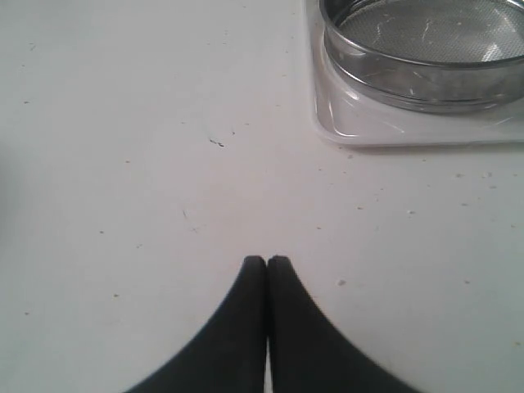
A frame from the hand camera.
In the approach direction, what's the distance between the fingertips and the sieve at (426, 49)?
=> 0.296 meters
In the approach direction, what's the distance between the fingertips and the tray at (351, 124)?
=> 0.213 meters
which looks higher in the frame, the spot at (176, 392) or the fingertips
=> The fingertips
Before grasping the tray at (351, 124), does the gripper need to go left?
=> No
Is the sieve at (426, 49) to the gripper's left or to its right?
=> Right
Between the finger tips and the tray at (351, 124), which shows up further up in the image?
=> The tray at (351, 124)
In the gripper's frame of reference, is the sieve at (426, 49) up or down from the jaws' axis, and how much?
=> 0.051 meters up
